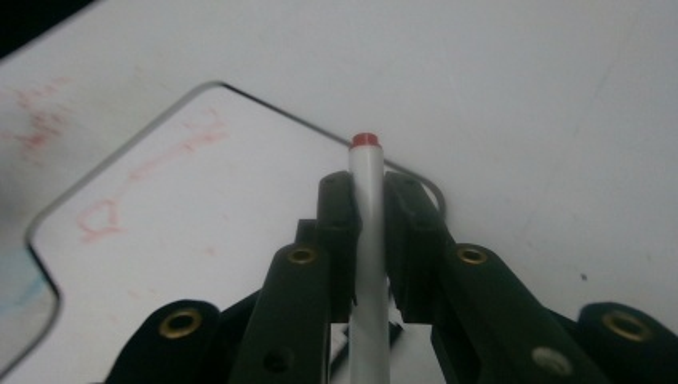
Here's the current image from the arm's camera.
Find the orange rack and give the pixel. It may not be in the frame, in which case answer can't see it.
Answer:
can't see it
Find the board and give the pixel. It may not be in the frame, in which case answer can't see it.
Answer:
(x=160, y=216)
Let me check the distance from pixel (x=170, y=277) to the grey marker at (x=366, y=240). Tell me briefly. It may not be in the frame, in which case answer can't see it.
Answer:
Straight-line distance, pixel (x=170, y=277) to the grey marker at (x=366, y=240): 12.0 cm.
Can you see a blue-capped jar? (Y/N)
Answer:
N
